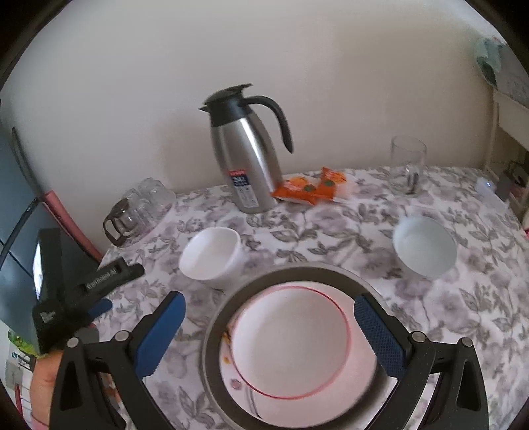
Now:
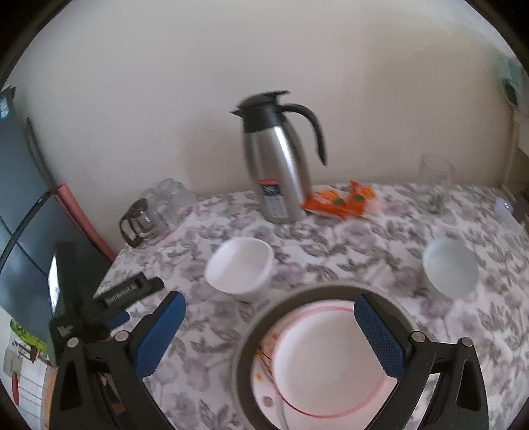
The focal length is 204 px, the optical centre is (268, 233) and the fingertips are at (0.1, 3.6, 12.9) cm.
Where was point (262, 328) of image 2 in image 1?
[229, 311]
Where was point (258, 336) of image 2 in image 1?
[225, 320]
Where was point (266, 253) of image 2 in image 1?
[235, 240]
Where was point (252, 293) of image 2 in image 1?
[220, 279]
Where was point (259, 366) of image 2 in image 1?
[226, 348]
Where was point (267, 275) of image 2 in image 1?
[235, 261]
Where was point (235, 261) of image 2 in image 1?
[208, 251]
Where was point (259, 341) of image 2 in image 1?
[226, 325]
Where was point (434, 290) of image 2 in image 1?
[408, 269]
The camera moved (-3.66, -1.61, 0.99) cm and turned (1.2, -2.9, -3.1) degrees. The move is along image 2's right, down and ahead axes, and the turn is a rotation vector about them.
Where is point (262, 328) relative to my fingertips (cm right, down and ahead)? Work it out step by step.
In image 1: (229, 311)
Lens distortion: too large to triangulate
Estimated depth ≈ 23.9 cm
Right of the camera ≈ -0.7 cm
Down from the camera ≈ 12.1 cm
Offset = (right, down, depth) - fingertips = (-0.7, 12.1, 23.9) - (0.1, 3.6, 12.9) = (-0.8, 8.5, 11.0) cm
Would closing now pinch that exact spot? no
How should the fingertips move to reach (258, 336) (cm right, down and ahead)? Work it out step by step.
In image 1: (225, 320)
Lens distortion: too large to triangulate
Estimated depth ≈ 23.2 cm
Right of the camera ≈ -1.3 cm
Down from the camera ≈ 13.0 cm
Offset = (right, down, depth) - fingertips = (-1.3, 13.0, 23.2) - (0.1, 3.6, 12.9) = (-1.4, 9.4, 10.3) cm
Would closing now pinch that exact spot? no
